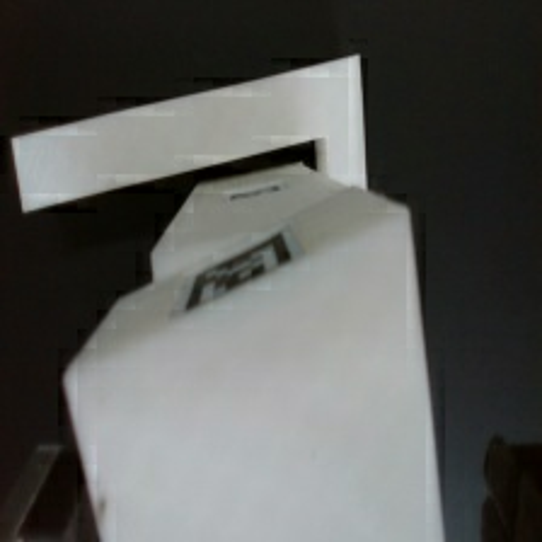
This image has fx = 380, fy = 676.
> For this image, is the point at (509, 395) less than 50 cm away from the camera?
Yes
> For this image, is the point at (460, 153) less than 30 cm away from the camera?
Yes
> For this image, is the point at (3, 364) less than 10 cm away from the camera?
No
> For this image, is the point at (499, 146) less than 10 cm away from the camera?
No
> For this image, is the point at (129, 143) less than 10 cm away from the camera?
No
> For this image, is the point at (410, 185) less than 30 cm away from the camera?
Yes
